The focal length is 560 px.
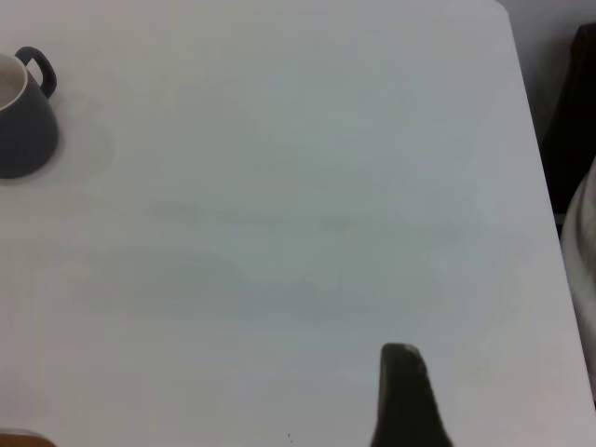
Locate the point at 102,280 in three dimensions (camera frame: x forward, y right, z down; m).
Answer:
(0.488, -0.163, 0.045)

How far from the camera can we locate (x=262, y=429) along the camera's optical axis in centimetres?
43.3

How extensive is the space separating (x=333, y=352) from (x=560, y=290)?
0.675 ft

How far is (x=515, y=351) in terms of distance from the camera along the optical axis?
1.533 feet

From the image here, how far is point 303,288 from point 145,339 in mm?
137

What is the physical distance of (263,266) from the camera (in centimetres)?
49.7

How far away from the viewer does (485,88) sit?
60.0 cm

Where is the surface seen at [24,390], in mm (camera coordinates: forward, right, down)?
(442, -207, 126)

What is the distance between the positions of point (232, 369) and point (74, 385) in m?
0.123

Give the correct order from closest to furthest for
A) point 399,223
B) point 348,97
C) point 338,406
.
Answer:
1. point 338,406
2. point 399,223
3. point 348,97

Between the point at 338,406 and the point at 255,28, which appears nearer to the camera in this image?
the point at 338,406

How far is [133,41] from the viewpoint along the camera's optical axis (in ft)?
2.032

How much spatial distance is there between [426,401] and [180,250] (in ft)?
1.380

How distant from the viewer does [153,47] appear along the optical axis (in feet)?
2.020

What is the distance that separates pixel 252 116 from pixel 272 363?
25.3 cm

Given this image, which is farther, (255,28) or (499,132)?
(255,28)

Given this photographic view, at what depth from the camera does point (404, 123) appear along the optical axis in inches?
22.63

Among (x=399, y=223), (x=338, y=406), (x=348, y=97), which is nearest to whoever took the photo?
(x=338, y=406)

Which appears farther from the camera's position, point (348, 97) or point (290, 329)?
point (348, 97)

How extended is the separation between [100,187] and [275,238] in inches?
6.77

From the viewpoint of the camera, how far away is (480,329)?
1.559 ft

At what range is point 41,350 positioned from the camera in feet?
1.501

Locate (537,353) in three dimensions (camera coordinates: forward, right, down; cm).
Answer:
(46.7, 20.0, 10.2)
